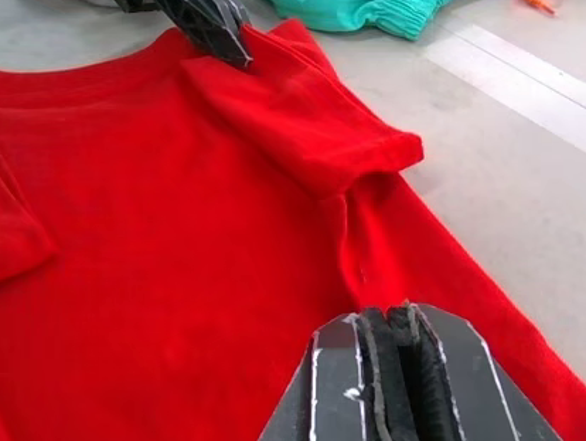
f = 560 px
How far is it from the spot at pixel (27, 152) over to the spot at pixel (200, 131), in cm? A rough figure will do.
7 centimeters
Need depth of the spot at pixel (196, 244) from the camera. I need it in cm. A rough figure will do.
21 centimeters
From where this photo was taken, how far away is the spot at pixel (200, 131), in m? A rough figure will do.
0.25 meters
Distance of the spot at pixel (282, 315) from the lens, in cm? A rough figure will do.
18 centimeters
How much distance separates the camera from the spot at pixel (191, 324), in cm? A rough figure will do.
18 centimeters
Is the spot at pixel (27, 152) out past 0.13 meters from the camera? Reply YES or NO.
YES
